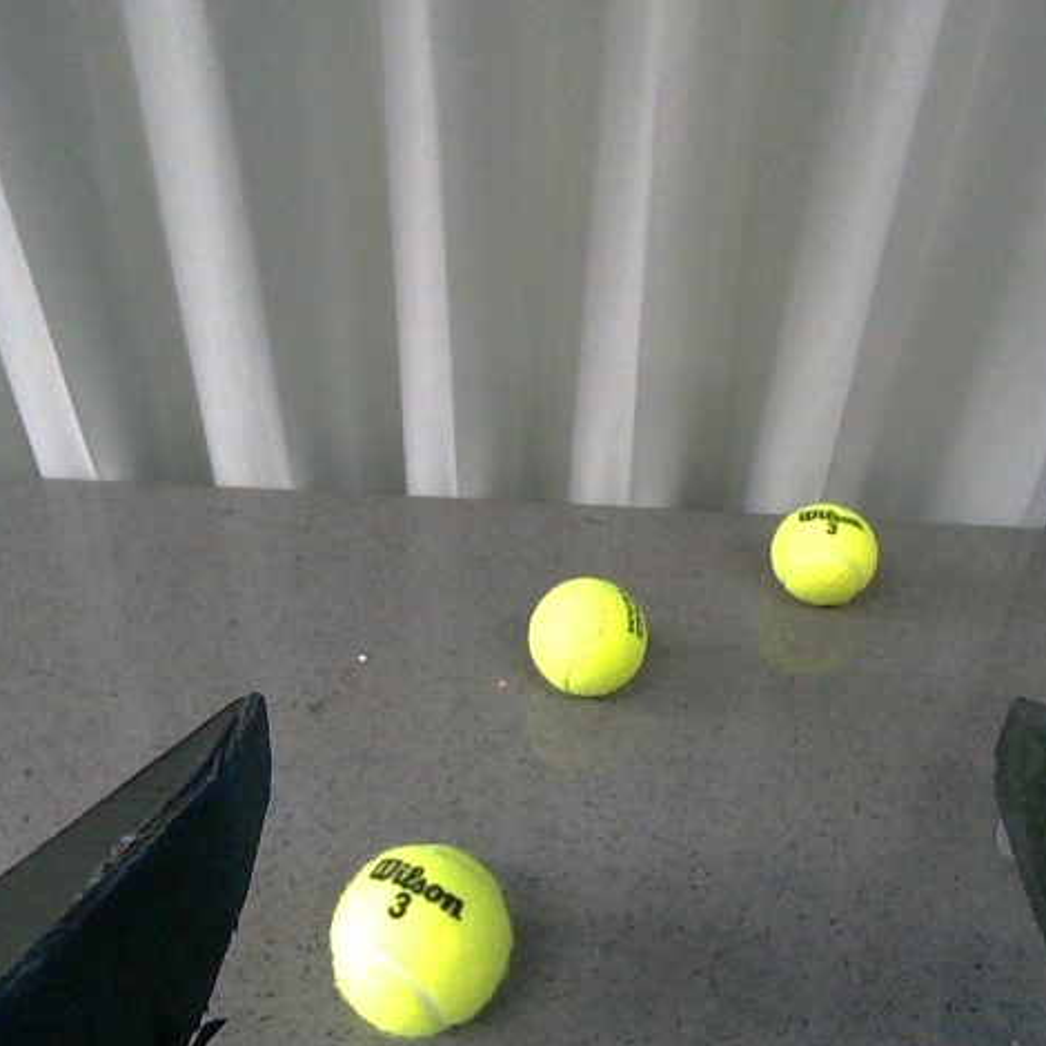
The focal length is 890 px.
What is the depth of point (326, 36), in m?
0.556
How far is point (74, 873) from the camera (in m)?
0.070
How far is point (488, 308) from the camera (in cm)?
63.8
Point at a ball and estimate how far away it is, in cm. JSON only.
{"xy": [419, 940], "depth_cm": 31.1}
